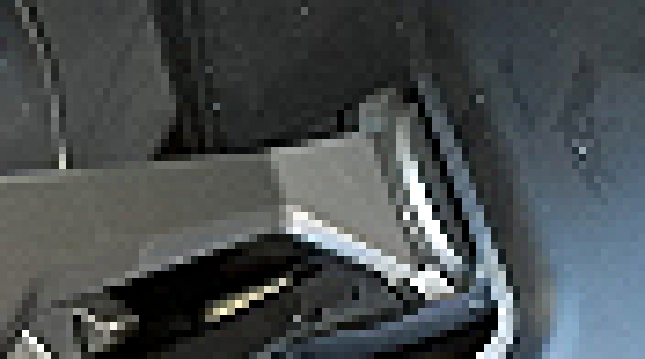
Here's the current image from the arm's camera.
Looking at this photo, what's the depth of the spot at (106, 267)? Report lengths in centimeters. 17.8 centimeters, roughly.
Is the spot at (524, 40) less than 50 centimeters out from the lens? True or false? true
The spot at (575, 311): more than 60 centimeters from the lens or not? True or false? false
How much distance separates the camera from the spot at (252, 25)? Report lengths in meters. I'd say 0.510 meters.
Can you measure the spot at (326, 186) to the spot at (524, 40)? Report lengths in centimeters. I'd say 18.2 centimeters.
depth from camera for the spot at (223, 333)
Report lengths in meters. Close to 0.221 meters.
